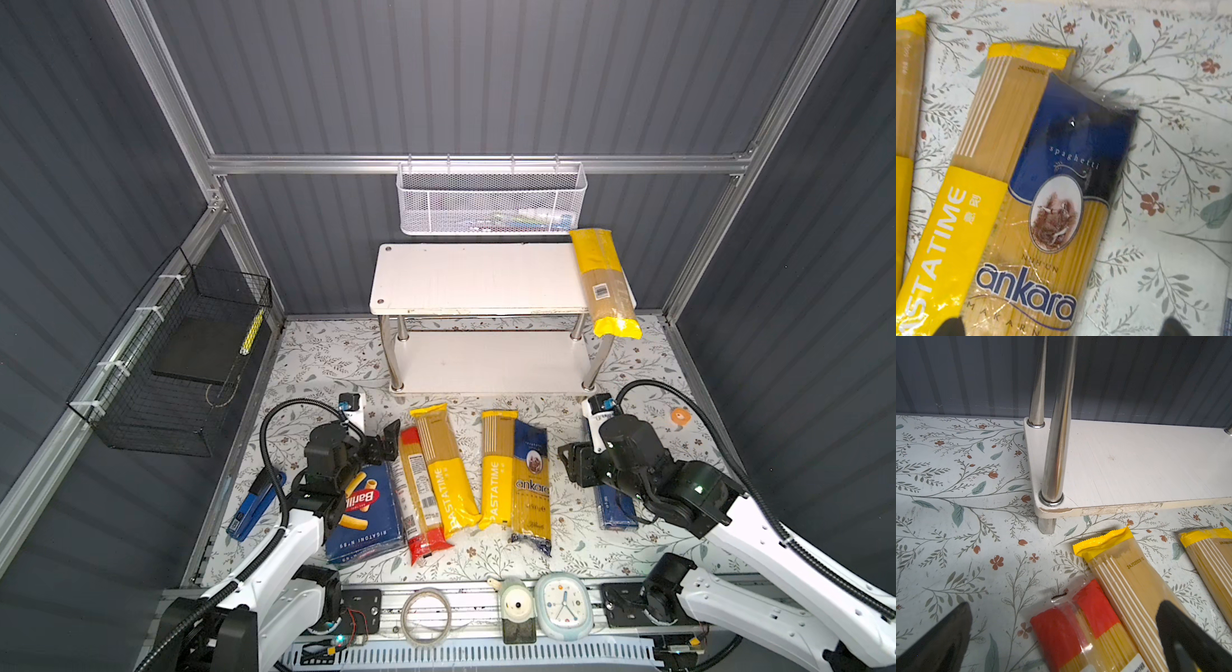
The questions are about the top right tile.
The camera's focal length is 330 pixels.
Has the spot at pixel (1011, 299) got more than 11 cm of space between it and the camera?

Yes.

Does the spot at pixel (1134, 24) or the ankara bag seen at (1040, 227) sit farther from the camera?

The spot at pixel (1134, 24) is deeper.

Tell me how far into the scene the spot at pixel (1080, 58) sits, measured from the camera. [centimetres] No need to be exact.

Roughly 32 cm from the viewpoint.

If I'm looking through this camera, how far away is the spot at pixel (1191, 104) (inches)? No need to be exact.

I'd say 11 in.

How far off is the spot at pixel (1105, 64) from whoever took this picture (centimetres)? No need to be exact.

It's about 31 cm away.

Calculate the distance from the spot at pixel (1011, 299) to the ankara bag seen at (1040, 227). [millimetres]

Estimated: 51 mm.

